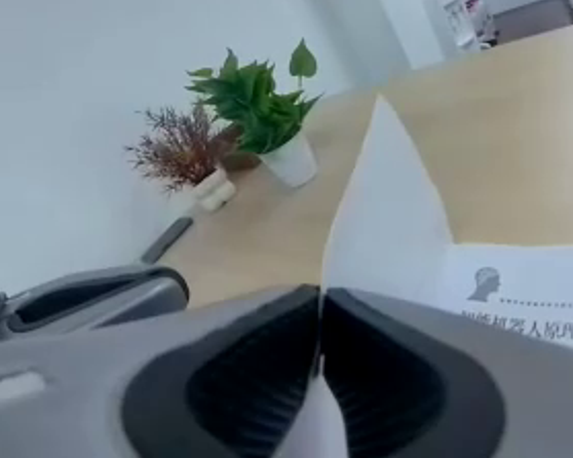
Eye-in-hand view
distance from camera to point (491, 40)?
234.4 cm

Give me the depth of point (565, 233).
23.0 cm

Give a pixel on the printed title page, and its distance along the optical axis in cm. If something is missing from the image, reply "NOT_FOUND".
(569, 309), 18.2 cm

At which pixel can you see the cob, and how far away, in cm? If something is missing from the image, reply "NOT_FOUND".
NOT_FOUND

